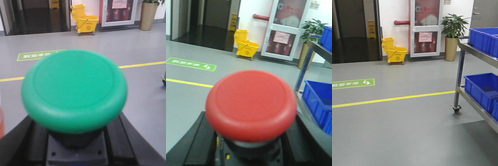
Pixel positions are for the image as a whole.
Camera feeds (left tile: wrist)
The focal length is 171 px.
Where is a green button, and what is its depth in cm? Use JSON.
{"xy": [74, 89], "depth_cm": 7.3}
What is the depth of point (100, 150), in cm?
8.9
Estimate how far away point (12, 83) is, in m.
2.060
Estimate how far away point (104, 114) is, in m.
0.065
